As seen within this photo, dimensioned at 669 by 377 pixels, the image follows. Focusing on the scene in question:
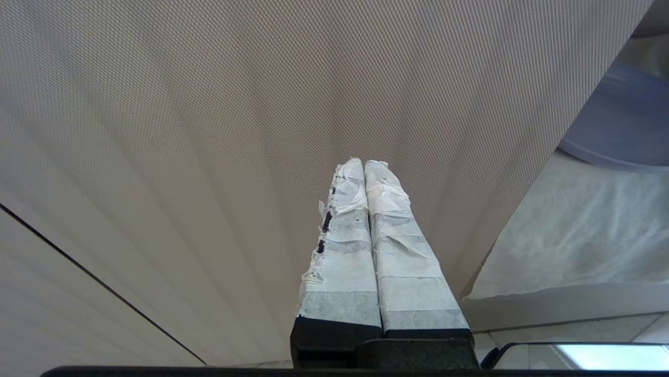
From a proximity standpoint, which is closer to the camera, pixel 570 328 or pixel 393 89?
pixel 393 89

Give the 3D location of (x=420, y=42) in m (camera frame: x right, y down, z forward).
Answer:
(0.049, -0.085, 0.192)

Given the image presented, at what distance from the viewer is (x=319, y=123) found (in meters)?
0.237

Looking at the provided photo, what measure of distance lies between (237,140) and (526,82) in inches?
7.86

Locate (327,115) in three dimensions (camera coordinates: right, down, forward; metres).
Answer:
(-0.006, -0.052, 0.232)

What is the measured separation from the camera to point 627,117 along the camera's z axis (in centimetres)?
41.1

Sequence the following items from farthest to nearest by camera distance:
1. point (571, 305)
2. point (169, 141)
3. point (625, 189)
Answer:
1. point (571, 305)
2. point (625, 189)
3. point (169, 141)

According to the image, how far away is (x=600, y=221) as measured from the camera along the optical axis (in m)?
0.379

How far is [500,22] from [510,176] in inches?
5.62

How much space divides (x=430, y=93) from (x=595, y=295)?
60.1cm

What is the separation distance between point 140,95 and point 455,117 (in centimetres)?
21.1

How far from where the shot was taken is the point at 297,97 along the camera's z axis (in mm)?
220

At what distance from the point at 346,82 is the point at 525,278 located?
40.6cm

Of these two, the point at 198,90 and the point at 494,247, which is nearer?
the point at 198,90

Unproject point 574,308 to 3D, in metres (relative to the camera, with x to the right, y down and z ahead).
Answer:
(0.452, 0.221, 0.635)

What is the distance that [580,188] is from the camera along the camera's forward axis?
14.19 inches

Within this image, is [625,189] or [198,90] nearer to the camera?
[198,90]

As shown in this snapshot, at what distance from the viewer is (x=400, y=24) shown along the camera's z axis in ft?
0.606

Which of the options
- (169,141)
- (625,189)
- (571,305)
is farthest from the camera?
(571,305)

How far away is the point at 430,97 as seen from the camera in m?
0.219

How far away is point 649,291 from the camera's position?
59.3 centimetres

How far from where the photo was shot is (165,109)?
0.756 ft

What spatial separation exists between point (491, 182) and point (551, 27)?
0.135m
